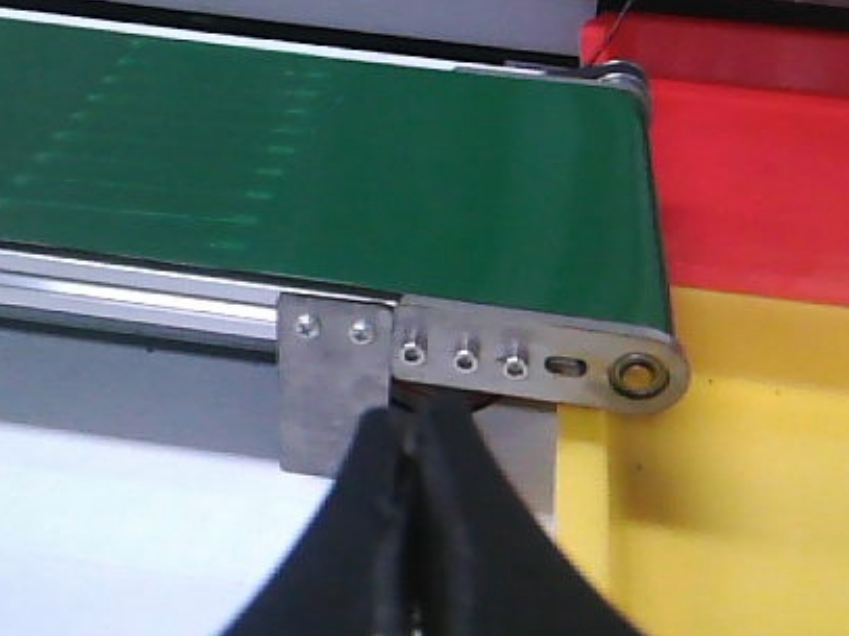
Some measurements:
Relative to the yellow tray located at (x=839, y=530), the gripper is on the left.
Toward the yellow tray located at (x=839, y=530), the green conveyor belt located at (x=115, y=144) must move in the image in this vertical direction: down.
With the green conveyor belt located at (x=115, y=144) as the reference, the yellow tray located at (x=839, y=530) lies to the right in the picture.
